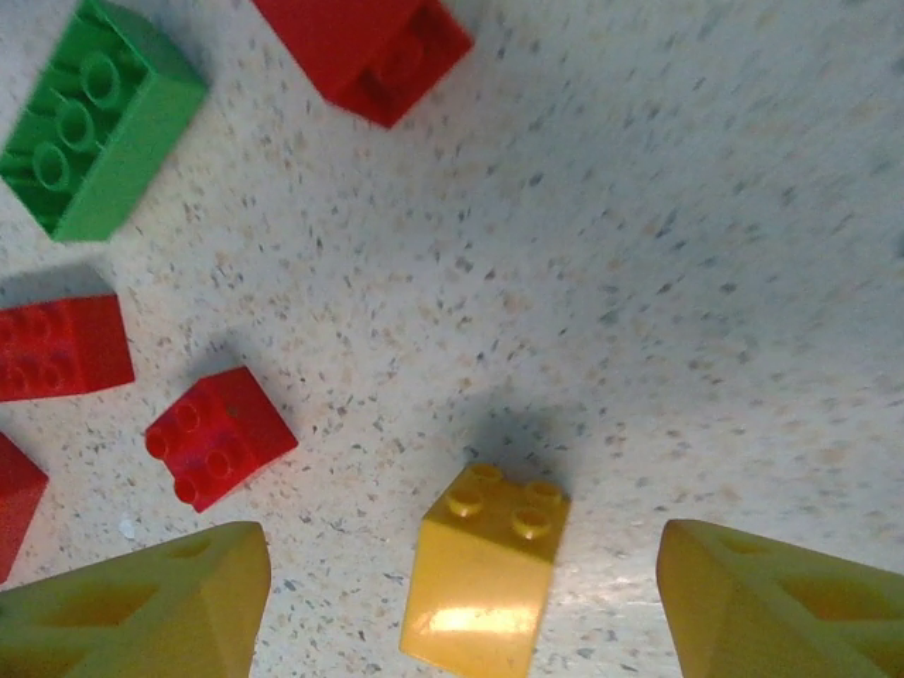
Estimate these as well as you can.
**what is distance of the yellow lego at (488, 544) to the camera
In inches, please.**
5 in

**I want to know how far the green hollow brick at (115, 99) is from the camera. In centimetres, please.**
15 cm

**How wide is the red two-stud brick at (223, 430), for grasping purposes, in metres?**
0.04 m

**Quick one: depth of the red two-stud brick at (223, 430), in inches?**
6 in

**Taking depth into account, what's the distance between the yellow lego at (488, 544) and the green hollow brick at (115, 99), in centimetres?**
15 cm

